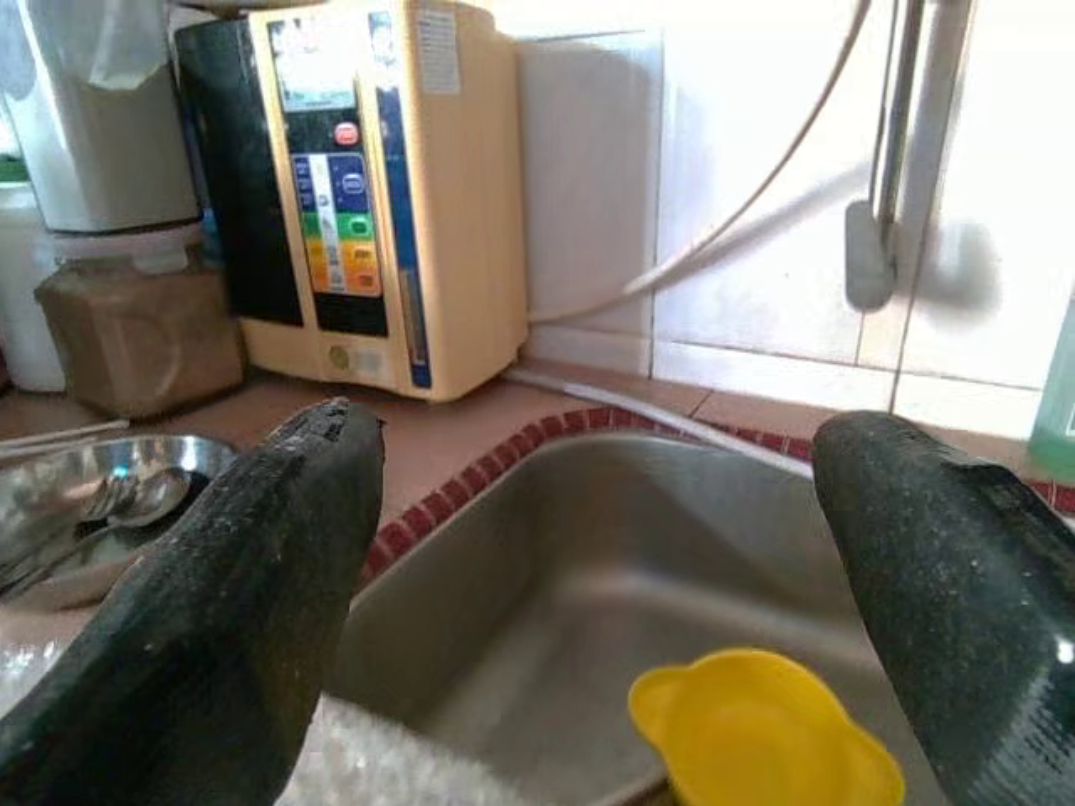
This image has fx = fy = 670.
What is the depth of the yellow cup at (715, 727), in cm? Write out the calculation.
Real span ≈ 13.2 cm
Endpoints: (635, 727), (860, 727)
Span in the image = 860 - 635 = 225 px
Depth = focal length × real span / span in the image = 670 × 13.2 / 225 = 39.3 cm
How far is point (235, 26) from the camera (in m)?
0.466
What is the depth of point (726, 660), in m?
0.421
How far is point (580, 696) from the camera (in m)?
0.475
